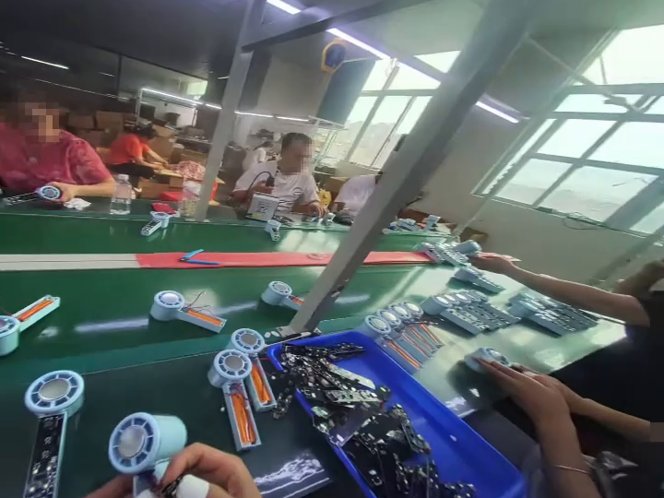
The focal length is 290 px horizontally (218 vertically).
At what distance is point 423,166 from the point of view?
1.490 ft

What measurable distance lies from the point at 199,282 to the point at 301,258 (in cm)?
39.4

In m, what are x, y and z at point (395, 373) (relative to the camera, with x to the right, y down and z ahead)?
(0.110, 0.319, 0.634)

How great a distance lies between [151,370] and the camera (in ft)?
1.230

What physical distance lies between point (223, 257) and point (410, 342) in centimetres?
54.9

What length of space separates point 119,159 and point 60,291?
2.807m

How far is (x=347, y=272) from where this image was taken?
549 mm

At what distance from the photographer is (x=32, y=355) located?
12.33 inches

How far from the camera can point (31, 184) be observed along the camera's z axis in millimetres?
770

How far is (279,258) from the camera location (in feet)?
3.219

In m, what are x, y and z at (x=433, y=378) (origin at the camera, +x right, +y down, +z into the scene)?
(0.192, 0.357, 0.709)

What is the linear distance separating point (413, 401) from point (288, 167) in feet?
4.672

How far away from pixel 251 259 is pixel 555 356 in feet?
3.336

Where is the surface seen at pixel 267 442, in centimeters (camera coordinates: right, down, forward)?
(-9.0, 36.4, 40.8)

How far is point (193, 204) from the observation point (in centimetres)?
103.0

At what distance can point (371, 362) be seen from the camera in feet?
2.100

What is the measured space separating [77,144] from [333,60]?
1.055m

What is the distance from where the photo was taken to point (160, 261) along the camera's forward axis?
2.202 ft
